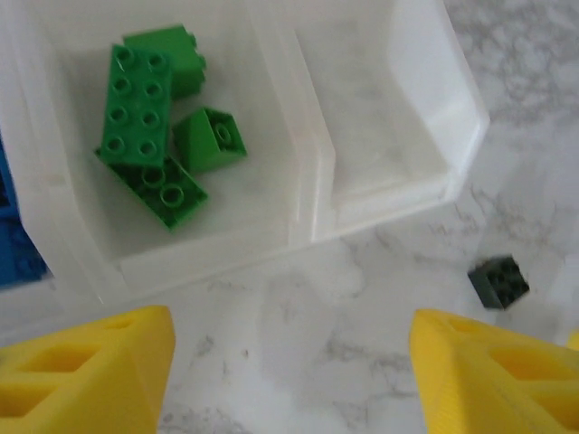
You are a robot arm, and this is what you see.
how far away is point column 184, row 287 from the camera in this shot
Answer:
22.6 cm
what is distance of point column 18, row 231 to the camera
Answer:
17.9 cm
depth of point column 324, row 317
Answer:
24.6 cm
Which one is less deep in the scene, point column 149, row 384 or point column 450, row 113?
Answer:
point column 149, row 384
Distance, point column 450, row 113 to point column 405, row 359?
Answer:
17.5 cm
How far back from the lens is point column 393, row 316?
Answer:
25.9 cm
